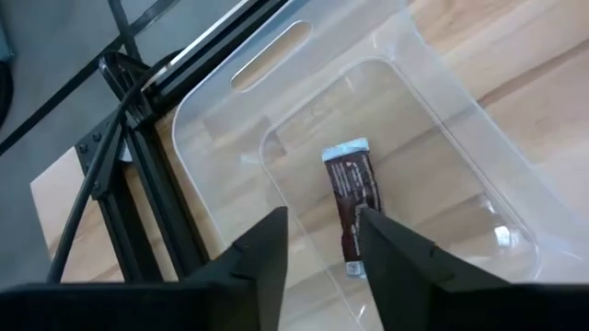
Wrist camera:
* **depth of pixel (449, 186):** 18.8 centimeters
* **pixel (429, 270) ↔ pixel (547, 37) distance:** 19.3 centimeters
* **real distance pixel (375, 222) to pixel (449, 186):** 12.2 centimeters
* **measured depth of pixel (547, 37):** 17.5 centimeters
